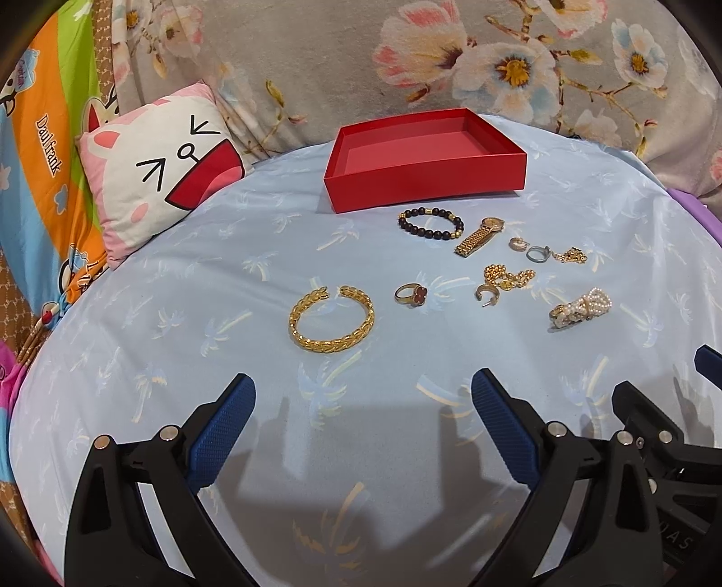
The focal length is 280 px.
> I'd like to know the distance between the spot at pixel (241, 93) and the spot at pixel (548, 152). Report lengths in millimetres. Just the number.
634
> Which is farther away in this picture, the spot at pixel (282, 202) or the spot at pixel (534, 305)?
spot at pixel (282, 202)
> Can you tell me which is farther away, the spot at pixel (595, 344) or the spot at pixel (548, 152)?
spot at pixel (548, 152)
> Can you measure the spot at pixel (329, 291) to the spot at pixel (163, 246) in millimetres? Just the number.
348
> Is the camera closer to the spot at pixel (329, 291) than to the spot at pixel (163, 246)?
yes
> the depth at the spot at pixel (241, 93) in millimetres? Just the number.
461
> Estimate the real-world distance between the spot at pixel (282, 202) and the spot at pixel (595, 344). Report lengths in millimetres. Just the number.
402
